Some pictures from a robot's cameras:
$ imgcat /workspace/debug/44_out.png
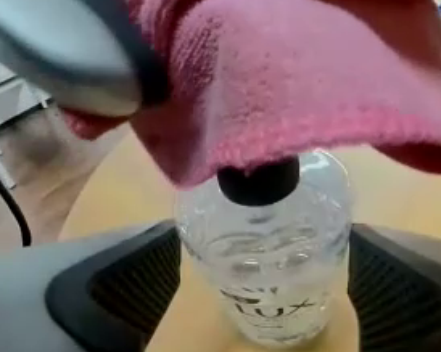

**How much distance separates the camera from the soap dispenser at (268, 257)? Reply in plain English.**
The soap dispenser at (268, 257) sits about 2.7 inches away.

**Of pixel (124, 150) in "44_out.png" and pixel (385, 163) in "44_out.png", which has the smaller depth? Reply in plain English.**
I'd say pixel (385, 163) in "44_out.png".

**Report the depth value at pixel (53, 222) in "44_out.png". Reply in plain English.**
It's roughly 60.0 inches from the lens.

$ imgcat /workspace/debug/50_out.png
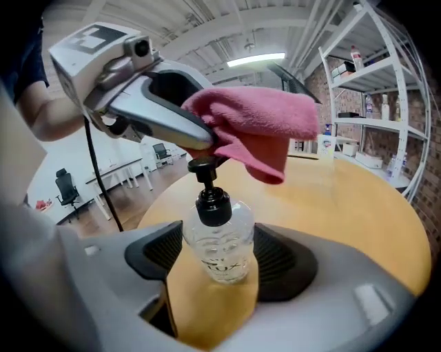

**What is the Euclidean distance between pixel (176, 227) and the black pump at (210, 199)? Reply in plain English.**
About 1.2 inches apart.

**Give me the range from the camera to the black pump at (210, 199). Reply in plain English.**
About 2.4 inches from the camera.

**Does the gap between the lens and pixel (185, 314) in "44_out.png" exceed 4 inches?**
Yes

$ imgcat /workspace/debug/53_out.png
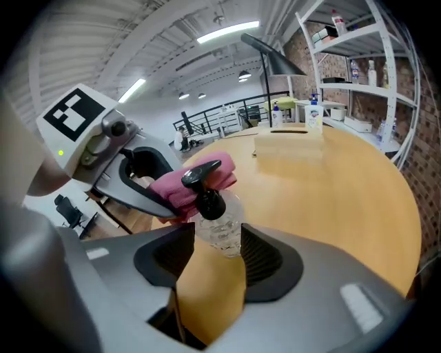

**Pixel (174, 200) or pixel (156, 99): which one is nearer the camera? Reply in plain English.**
Pixel (174, 200) is closest.

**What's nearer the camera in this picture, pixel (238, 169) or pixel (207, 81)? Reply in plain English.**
Pixel (238, 169), I think.

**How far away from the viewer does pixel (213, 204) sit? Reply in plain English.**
I'd estimate 3.8 inches.

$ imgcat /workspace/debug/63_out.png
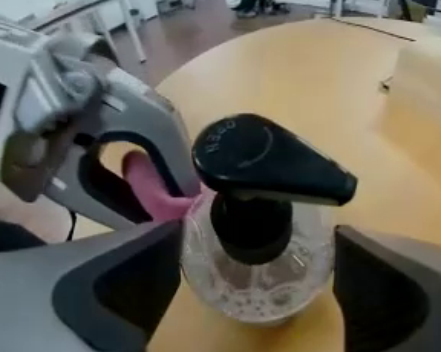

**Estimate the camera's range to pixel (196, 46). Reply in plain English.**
87.2 inches.

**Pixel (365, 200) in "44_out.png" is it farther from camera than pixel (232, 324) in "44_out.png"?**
Yes

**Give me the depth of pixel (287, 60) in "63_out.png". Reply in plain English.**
I'd say 15.6 inches.

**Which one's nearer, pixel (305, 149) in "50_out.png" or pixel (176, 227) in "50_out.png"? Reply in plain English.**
pixel (176, 227) in "50_out.png"

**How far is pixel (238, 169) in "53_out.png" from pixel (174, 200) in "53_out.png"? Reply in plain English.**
Looks like 11.6 inches.

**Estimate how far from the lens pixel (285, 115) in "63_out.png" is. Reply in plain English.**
About 12.1 inches from the camera.

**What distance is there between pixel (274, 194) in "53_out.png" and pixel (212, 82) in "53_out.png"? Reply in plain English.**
I get 224.4 inches.

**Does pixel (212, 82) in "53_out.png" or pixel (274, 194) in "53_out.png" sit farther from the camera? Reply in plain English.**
Pixel (212, 82) in "53_out.png", I'd say.

